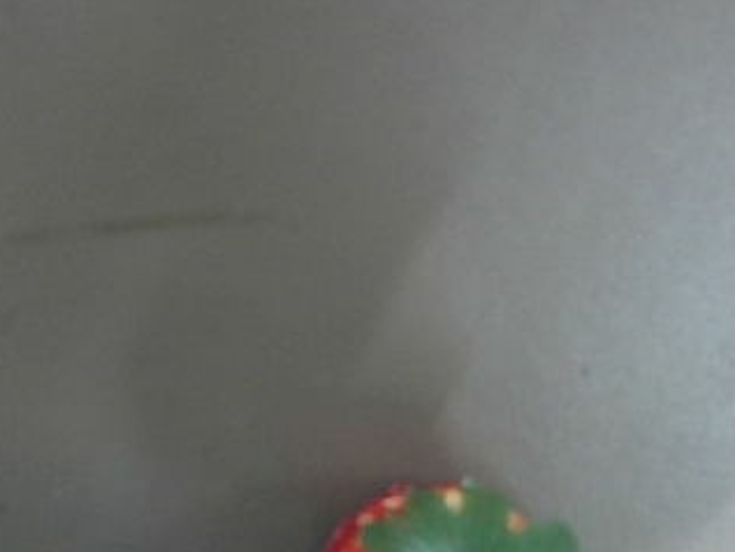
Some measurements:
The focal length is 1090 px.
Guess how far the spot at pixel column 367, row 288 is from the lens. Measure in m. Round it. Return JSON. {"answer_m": 0.11}
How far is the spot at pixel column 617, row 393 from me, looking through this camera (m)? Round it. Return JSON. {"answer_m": 0.13}
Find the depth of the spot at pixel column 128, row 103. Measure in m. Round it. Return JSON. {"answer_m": 0.10}
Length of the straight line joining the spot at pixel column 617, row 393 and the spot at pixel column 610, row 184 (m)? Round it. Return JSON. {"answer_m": 0.03}
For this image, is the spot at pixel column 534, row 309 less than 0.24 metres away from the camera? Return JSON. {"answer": true}
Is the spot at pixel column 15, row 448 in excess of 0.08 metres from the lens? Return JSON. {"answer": true}
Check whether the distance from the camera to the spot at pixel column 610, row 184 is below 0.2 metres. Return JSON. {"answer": true}
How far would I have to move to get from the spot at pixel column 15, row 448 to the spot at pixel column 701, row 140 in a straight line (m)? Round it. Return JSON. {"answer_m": 0.08}
